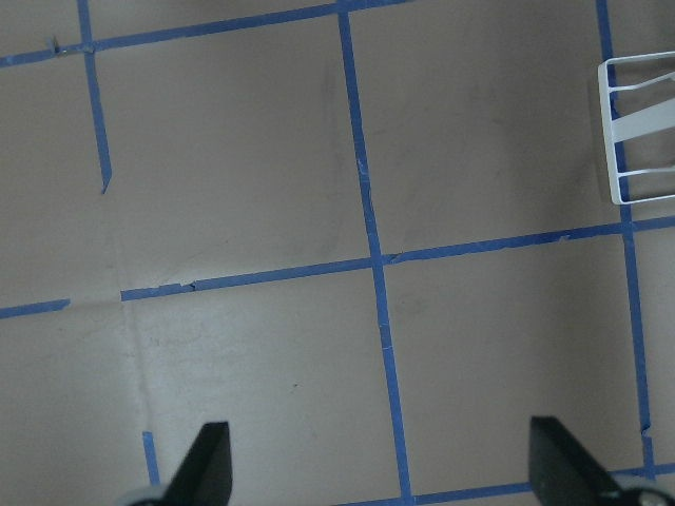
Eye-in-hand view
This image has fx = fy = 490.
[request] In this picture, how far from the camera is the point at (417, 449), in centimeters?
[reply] 48.1 centimeters or so.
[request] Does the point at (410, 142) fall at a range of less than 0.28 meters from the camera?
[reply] No.
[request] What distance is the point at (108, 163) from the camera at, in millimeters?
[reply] It's about 470 millimeters away.
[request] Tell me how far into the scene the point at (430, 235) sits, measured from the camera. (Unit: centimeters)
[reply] The camera is 46.7 centimeters from the point at (430, 235).
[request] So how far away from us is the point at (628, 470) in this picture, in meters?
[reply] It's 0.478 meters away.
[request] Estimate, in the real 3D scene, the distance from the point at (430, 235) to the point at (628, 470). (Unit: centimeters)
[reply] That's roughly 30.2 centimeters.
